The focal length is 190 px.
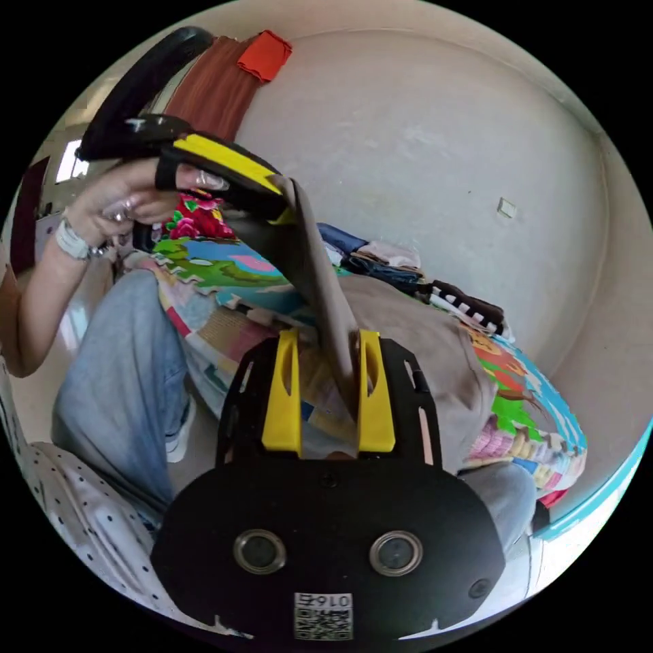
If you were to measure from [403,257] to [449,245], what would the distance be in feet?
1.735

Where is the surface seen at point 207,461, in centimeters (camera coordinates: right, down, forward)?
(-50.0, 55.1, 60.1)

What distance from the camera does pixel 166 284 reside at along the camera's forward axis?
35.4 cm

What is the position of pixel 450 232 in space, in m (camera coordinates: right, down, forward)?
(0.841, -0.656, 1.027)

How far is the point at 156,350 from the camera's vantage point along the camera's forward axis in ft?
1.048

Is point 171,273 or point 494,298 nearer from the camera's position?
point 171,273

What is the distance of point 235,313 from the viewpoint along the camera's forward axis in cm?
32.3

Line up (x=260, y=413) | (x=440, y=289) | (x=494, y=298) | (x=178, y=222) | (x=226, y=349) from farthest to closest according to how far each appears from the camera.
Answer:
(x=494, y=298)
(x=440, y=289)
(x=178, y=222)
(x=226, y=349)
(x=260, y=413)

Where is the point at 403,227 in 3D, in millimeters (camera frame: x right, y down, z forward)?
(537, -708, 1141)

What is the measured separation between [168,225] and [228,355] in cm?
72.3

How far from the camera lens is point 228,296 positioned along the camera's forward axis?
0.351 m

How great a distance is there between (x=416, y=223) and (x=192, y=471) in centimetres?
183.5

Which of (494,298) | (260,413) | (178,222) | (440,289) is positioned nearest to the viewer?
(260,413)

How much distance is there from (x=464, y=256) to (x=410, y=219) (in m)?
0.451

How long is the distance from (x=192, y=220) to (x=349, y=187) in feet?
3.495

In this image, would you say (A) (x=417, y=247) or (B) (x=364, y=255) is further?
(A) (x=417, y=247)

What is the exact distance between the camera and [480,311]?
70.5 cm

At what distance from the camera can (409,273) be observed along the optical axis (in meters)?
0.855

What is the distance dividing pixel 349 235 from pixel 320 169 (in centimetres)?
62.8

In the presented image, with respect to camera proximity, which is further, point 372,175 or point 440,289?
point 372,175

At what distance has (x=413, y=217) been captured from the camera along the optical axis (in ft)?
3.563

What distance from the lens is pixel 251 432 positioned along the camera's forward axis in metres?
0.061

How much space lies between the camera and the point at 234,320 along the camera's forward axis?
317 millimetres
